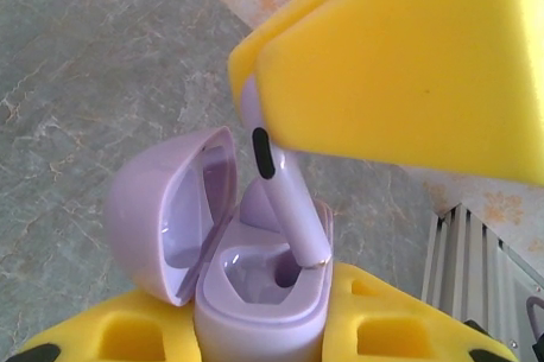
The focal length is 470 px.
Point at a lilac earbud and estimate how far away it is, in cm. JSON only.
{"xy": [286, 189], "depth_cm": 7.2}
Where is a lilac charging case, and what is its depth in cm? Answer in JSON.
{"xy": [181, 236], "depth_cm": 7.6}
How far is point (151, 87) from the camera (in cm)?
42.0
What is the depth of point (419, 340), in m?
0.067
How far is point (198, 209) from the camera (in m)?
0.084
